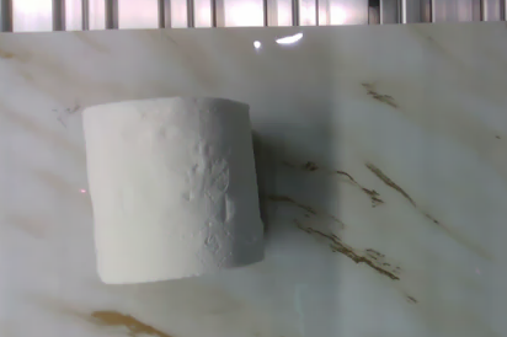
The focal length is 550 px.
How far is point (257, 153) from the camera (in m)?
0.424
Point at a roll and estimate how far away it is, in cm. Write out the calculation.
Location: (170, 145)
Edges: (163, 98), (183, 277)
Size in the image = sqrt((183 - 163)^2 + (277 - 98)^2) = 180 px
Actual size: about 10.4 cm
Depth = focal length * actual size / size in the image = 550 * 10.4 / 180 = 31.8 cm
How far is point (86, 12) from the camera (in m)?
0.423
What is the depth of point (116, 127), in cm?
32.4
